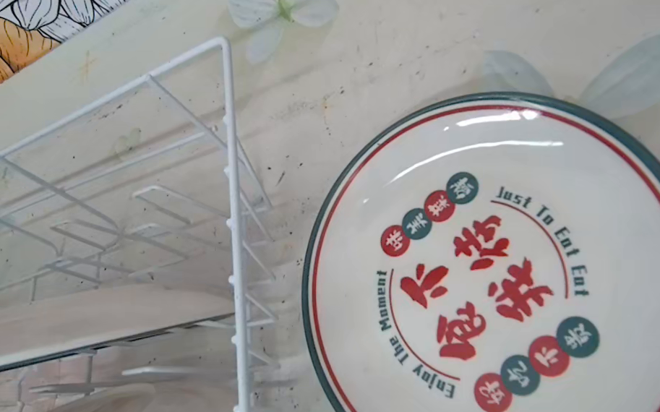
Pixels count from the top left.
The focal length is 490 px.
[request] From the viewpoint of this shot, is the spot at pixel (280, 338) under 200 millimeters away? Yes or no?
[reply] no
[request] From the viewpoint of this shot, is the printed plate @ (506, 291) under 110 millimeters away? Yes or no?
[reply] no
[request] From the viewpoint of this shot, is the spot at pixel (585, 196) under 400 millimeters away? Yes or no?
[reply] yes
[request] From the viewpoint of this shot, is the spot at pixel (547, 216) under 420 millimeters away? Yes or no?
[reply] yes
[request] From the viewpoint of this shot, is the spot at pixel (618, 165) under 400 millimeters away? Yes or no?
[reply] yes
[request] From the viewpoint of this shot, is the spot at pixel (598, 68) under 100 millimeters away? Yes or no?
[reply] no
